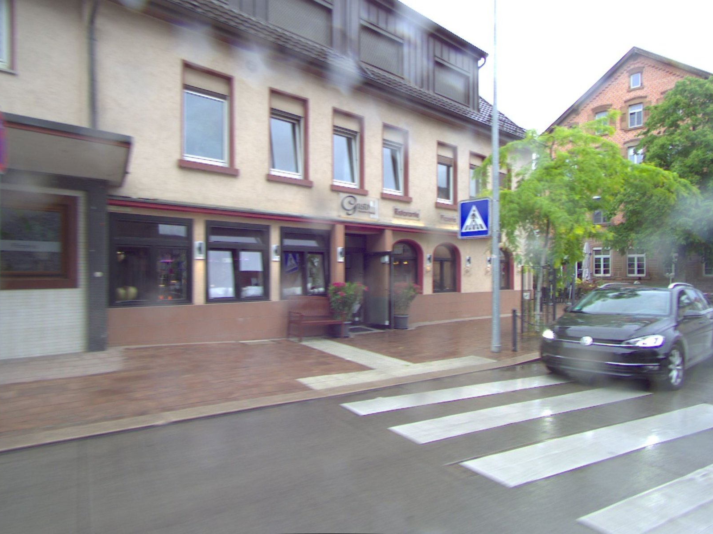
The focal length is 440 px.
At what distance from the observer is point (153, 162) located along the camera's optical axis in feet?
27.0

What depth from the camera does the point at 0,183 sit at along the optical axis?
6.34 m

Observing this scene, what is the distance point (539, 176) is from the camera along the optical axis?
10.9 meters

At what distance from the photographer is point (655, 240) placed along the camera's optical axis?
2832 cm

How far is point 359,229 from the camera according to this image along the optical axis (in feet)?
40.9

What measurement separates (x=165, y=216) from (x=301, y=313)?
3.72 meters

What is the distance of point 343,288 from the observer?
1075cm

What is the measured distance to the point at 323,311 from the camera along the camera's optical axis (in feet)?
35.3

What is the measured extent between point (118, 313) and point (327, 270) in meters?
4.97

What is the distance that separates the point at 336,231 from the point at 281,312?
248 cm

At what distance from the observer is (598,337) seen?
638 centimetres

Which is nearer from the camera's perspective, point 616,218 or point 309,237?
point 309,237

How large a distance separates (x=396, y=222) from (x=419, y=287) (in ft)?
7.45

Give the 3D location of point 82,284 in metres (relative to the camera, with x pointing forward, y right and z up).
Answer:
(7.08, -4.57, -0.28)

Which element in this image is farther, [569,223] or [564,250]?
[564,250]

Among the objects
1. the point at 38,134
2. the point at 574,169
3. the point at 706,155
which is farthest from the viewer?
the point at 706,155

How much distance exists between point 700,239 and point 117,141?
3066 cm

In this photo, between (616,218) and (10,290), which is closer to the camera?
(10,290)

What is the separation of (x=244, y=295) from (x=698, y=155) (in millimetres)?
26611

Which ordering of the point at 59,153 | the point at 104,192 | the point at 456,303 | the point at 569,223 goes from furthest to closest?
the point at 456,303 > the point at 569,223 > the point at 104,192 > the point at 59,153

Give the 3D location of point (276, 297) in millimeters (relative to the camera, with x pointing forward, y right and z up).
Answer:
(9879, -1837, -678)

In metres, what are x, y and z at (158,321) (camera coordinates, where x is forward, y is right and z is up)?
(8.07, -3.73, -0.99)

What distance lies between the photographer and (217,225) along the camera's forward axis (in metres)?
9.18
